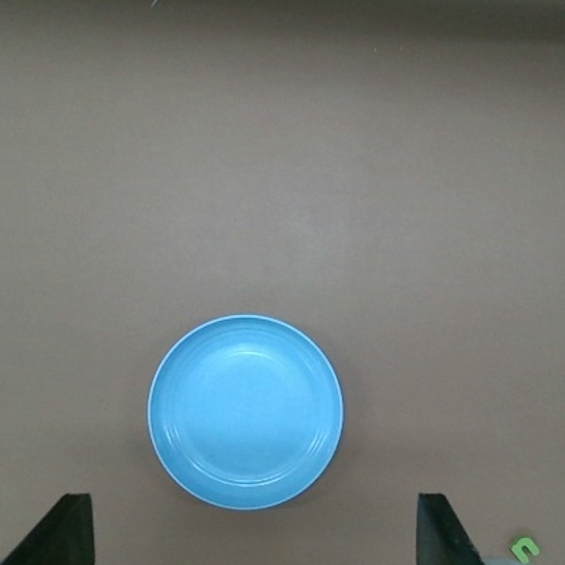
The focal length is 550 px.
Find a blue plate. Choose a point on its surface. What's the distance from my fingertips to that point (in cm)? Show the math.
Where the fingertips would meet: at (256, 505), depth ≈ 16.4 cm
Blue plate: at (244, 401), depth ≈ 57.5 cm
Forward = object depth - fingertip depth = 57.5 - 16.4 = 41.1 cm
Right of the fingertips ≈ -3.8 cm
Down from the fingertips ≈ 4.6 cm
Distance = √(forward² + right² + down²) = √(41.1² + (-3.8)² + 4.6²) = 41.5 cm
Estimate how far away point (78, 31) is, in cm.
58.9
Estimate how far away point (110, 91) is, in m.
0.588
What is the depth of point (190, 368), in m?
0.573
